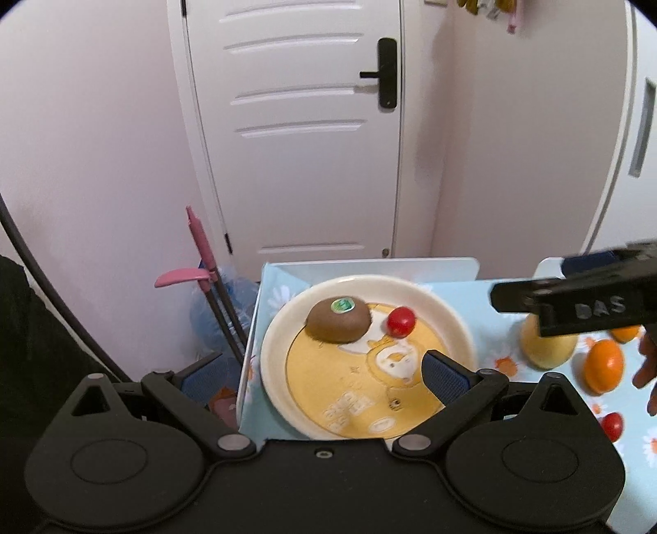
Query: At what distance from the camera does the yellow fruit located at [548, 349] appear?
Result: 24.4cm
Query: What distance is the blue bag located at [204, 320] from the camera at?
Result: 89.8cm
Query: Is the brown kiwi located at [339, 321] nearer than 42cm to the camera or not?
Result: Yes
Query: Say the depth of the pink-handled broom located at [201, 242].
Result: 44.3cm
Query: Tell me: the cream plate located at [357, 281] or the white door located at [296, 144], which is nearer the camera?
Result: The cream plate
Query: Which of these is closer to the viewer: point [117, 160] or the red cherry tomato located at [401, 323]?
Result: The red cherry tomato located at [401, 323]
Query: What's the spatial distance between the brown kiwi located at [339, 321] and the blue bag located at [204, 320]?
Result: 72.5cm
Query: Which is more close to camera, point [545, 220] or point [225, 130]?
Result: Point [545, 220]
